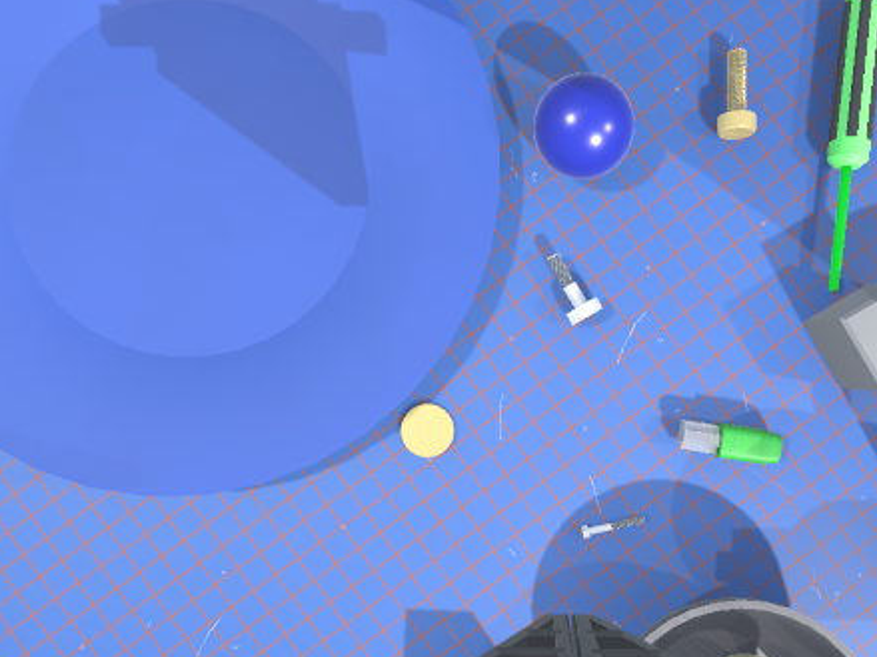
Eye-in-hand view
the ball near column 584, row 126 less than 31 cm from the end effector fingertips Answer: Yes
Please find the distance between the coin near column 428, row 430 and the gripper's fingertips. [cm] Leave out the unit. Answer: 13.2
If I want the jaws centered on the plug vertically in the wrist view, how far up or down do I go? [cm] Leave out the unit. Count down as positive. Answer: -2.2
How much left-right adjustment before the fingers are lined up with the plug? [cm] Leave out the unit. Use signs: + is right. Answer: 7.2
